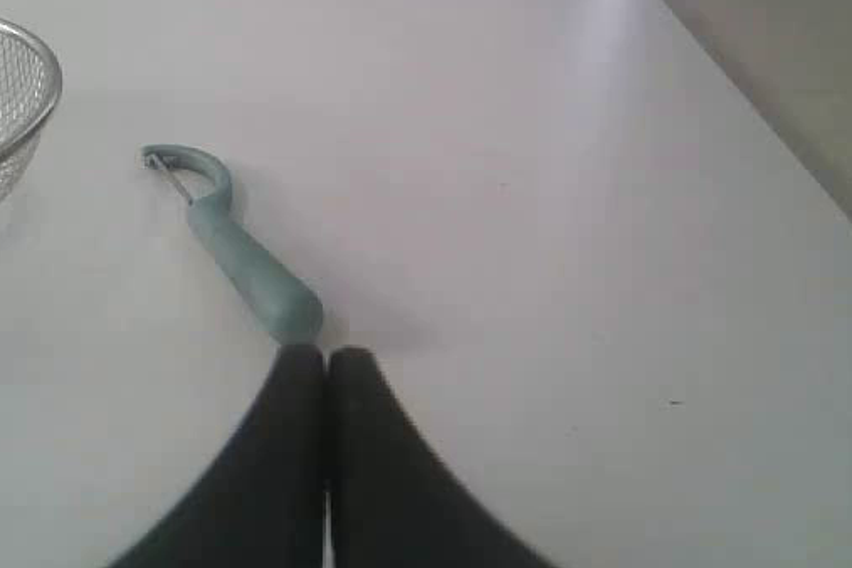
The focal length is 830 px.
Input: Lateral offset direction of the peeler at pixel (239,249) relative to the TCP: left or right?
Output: Left, I think.
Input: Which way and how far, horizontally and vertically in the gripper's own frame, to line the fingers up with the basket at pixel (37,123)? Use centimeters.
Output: Move the gripper 11.6cm to the left and 2.5cm down.
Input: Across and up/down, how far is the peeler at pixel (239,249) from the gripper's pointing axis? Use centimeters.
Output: It's 3.3cm to the left and 8.2cm down.
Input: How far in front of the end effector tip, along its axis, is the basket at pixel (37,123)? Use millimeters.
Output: The basket at pixel (37,123) is 236mm ahead.
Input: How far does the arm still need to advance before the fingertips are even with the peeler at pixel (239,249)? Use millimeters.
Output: I'd say 232mm.
